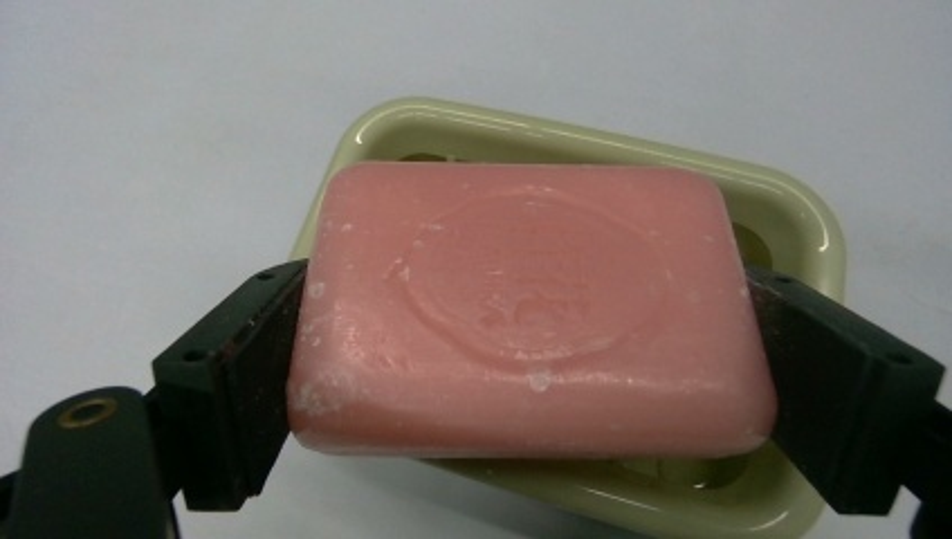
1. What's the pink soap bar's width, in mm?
49
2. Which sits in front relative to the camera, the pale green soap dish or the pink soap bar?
pink soap bar
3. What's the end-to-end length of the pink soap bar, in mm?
72
